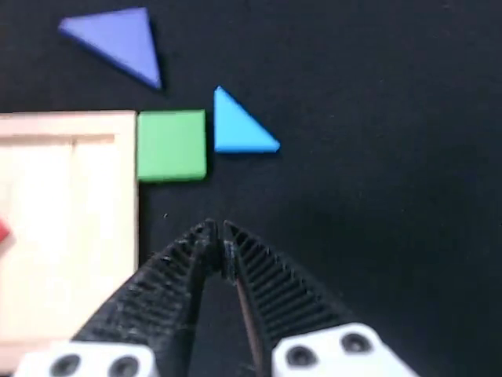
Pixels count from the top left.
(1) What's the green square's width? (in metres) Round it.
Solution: About 0.04m, judging by the image.
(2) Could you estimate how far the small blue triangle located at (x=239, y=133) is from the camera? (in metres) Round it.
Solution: Its depth is about 0.19m.
